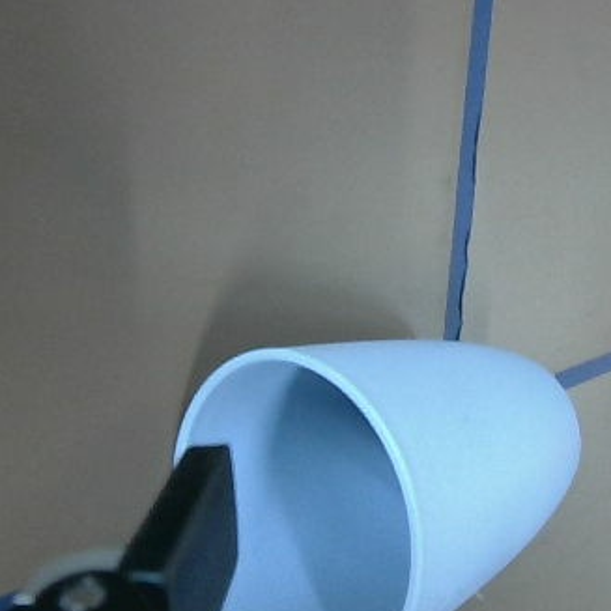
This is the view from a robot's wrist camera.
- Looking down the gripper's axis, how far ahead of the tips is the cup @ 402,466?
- 0.023 meters
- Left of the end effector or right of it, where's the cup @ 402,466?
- left
